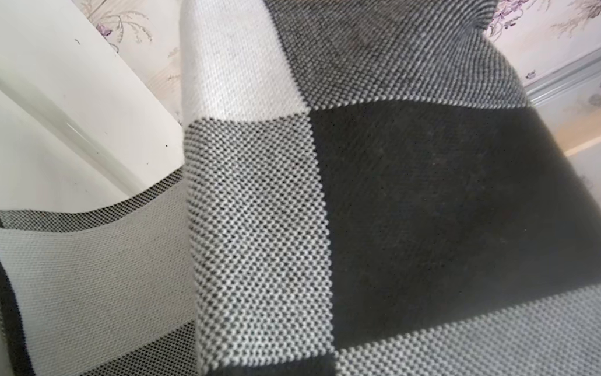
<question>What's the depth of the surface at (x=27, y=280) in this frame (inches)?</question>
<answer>6.7 inches</answer>
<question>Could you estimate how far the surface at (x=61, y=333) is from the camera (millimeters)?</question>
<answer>164 millimeters</answer>
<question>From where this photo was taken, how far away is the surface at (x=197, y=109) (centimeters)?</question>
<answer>12.3 centimeters</answer>
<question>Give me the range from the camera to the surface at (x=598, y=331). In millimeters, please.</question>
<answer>133 millimeters</answer>
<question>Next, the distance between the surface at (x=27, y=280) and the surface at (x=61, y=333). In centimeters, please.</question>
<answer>3.1 centimeters</answer>
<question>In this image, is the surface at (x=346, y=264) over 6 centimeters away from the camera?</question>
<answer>Yes</answer>
